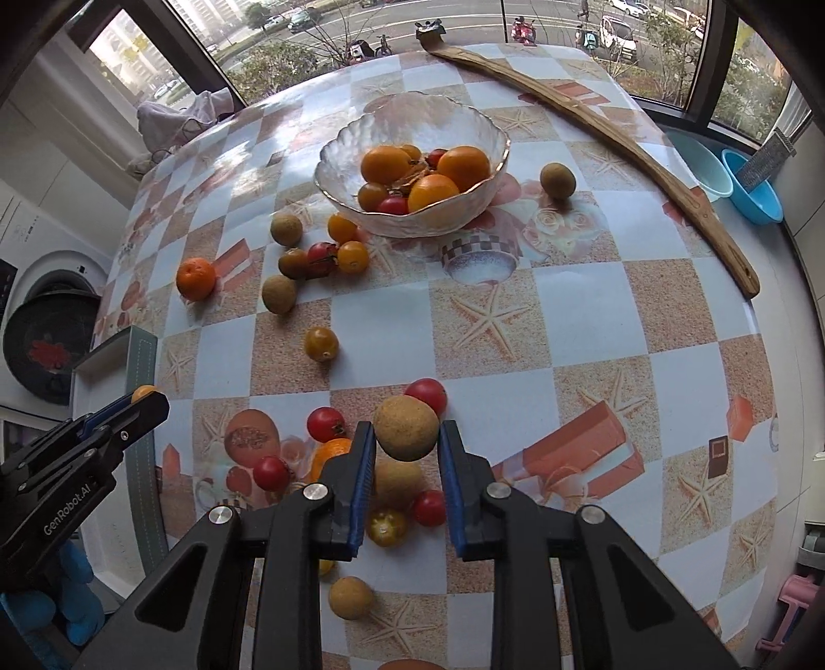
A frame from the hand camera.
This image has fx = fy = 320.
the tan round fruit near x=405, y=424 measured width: 2.4 centimeters
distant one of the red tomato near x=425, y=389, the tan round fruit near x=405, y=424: The red tomato
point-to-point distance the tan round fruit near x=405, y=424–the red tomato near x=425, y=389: 5.1 centimeters
